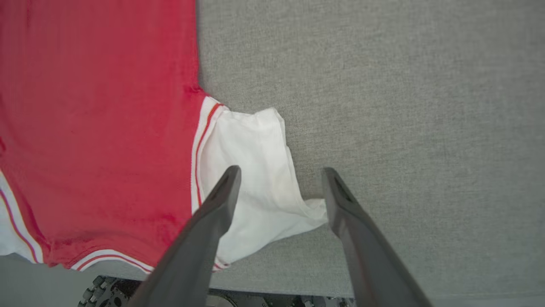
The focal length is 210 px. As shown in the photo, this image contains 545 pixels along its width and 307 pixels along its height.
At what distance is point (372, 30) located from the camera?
0.146 meters

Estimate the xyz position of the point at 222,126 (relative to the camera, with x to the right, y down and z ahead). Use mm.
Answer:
(-35, -18, 151)

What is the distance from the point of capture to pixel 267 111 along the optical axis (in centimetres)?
14.5

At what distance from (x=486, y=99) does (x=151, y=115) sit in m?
0.254

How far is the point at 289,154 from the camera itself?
0.139 m

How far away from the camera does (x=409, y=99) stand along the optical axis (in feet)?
0.469

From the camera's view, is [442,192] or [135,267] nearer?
[442,192]

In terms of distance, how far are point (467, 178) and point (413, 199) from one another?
3.7 centimetres

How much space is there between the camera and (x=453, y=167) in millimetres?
139

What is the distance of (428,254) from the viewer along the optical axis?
148 millimetres

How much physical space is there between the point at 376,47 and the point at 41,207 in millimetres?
365

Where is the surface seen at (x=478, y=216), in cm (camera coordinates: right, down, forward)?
(14.2, 4.5, 13.8)

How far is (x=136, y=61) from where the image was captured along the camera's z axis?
18.7 centimetres

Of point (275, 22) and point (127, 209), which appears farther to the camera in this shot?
point (127, 209)

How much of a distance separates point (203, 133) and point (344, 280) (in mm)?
162

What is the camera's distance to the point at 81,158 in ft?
0.675

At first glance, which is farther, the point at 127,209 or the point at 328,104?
the point at 127,209

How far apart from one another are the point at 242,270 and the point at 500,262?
0.637ft

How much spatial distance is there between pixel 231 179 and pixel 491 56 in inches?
7.35

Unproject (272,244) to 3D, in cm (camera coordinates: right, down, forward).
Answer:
(0.1, 7.8, 17.5)

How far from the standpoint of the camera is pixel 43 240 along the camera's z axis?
0.732 ft
